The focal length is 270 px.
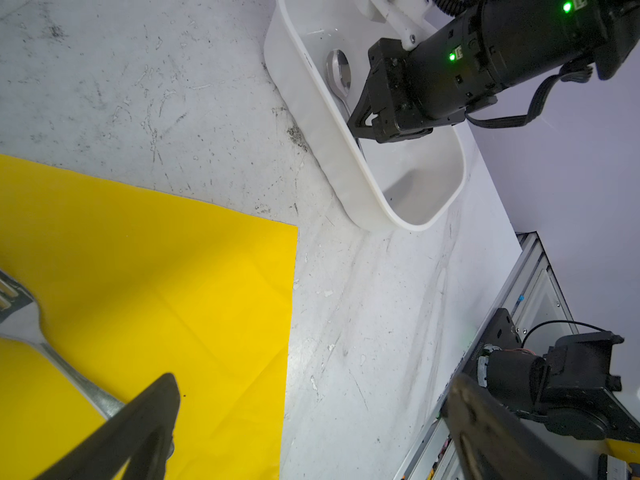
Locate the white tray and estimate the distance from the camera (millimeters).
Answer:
(314, 124), 251 millimeters

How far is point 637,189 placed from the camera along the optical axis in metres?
0.426

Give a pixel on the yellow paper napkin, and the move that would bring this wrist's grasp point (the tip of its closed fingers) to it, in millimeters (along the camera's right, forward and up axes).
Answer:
(139,282), offset (-122, 89, 23)

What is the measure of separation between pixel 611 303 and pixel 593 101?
0.369 meters

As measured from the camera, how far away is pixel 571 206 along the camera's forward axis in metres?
0.491

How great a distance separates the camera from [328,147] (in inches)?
9.80

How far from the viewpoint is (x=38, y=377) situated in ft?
0.497

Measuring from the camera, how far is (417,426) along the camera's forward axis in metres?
0.299

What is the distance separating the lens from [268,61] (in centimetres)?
25.5

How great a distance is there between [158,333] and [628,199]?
667 mm

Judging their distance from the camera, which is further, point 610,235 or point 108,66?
point 610,235

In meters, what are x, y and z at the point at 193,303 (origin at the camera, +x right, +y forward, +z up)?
(-0.094, 0.199, -0.044)

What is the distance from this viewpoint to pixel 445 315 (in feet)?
1.167

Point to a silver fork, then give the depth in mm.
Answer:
(19, 320), 151 mm

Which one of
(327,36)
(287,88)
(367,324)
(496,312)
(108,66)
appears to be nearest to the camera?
(108,66)

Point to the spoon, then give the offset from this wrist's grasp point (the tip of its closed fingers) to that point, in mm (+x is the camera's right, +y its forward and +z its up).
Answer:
(339, 70), offset (24, 223, 237)

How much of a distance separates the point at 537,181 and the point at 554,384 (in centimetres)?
36.2

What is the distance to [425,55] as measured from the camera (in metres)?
0.198

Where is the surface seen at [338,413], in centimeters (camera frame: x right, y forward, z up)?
(1.7, 25.1, -14.9)

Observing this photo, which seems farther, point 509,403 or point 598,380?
point 509,403

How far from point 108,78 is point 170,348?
7.38 inches
